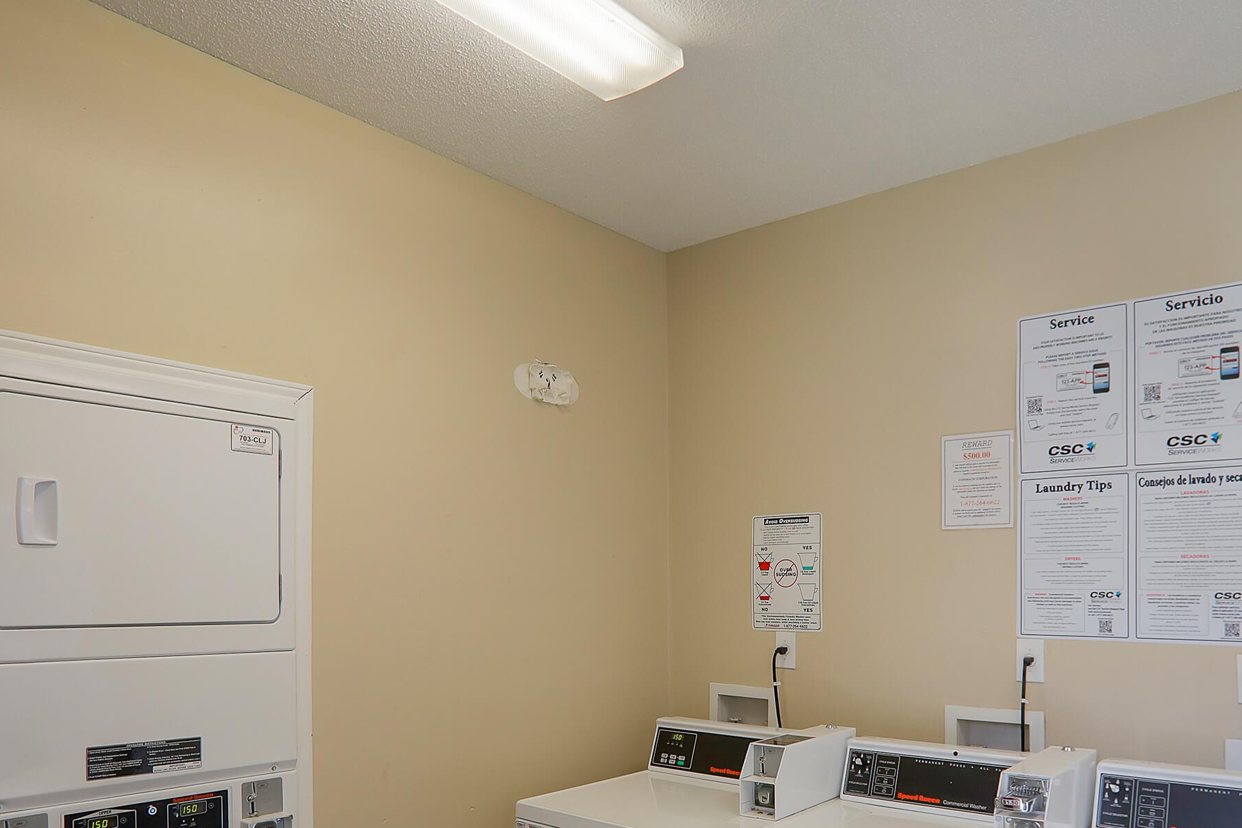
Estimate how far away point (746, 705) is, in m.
3.33
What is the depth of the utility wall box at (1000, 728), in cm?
278.1
